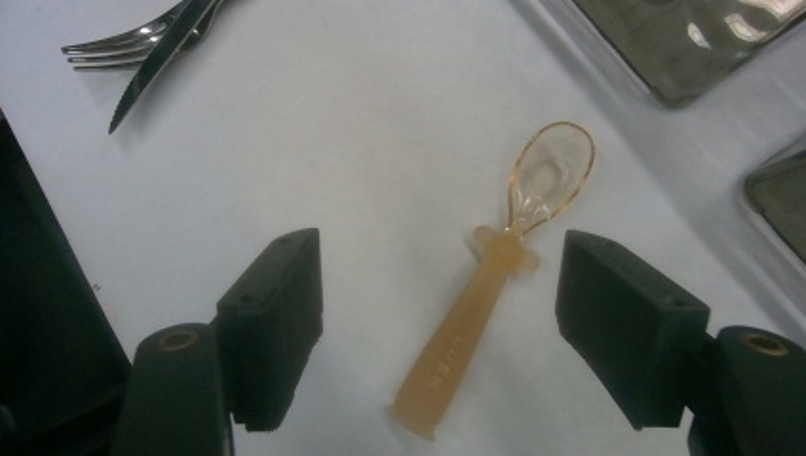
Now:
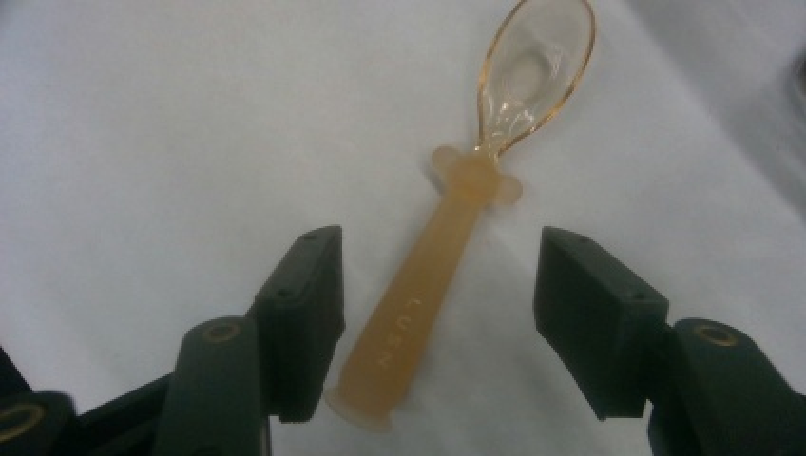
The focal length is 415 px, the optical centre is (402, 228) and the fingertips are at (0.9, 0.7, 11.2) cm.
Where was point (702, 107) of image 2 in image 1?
[673, 209]
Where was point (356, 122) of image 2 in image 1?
[417, 204]
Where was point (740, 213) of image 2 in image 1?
[704, 289]
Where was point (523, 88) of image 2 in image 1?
[542, 187]
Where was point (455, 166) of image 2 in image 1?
[491, 241]
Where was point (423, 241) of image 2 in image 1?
[465, 296]
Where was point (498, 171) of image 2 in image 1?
[523, 247]
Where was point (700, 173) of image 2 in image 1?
[673, 257]
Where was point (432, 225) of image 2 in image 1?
[472, 284]
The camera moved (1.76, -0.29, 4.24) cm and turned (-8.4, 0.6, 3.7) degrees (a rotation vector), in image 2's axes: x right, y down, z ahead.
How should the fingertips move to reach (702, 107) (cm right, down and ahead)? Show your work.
Same point in image 1: (673, 209)
Lens distortion: small
With the camera's turn undone = (673, 209) rotated by (8.4, -0.6, -3.7) degrees = (669, 130)
Disparity in x = 669 - 702 = -33 px
Pixels from centre = 669 - 402 = 267 px
Depth = (focal length * move right - pixels from centre * move ahead) / disparity = (415 * 1.76 - 267 * 4.24) / (-33) = (730.4 - 1132.08) / (-33) = -401.68 / (-33) = 12.2 cm
Right of the camera: about 9.0 cm
Down from the camera: about -3.6 cm
From the fingertips = (right, down, depth) - fingertips = (9.0, -3.6, 12.2) - (0.9, 0.7, 11.2) = (8.1, -4.3, 1.0) cm
Would the fingertips close on that exact spot? no
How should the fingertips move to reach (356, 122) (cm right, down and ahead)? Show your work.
Same point in image 1: (417, 204)
Lens distortion: small
With the camera's turn undone = (417, 204) rotated by (8.4, -0.6, -3.7) degrees = (409, 141)
Disparity in x = 409 - 356 = 53 px
Pixels from centre = 409 - 402 = 7 px
Depth = (focal length * move right - pixels from centre * move ahead) / disparity = (415 * 1.76 - 7 * 4.24) / 53 = (730.4 - 29.68) / 53 = 700.72 / 53 = 13.2 cm
Right of the camera = (x - centre x) * depth / focal length = (356 - 402) * 13.2 / 415 = -1.5 cm
Down from the camera = (y - centre y) * depth / focal length = (122 - 228) * 13.2 / 415 = -3.4 cm
From the fingertips = (right, down, depth) - fingertips = (-1.5, -3.4, 13.2) - (0.9, 0.7, 11.2) = (-2.4, -4.1, 2.0) cm
Would the fingertips close on that exact spot? no
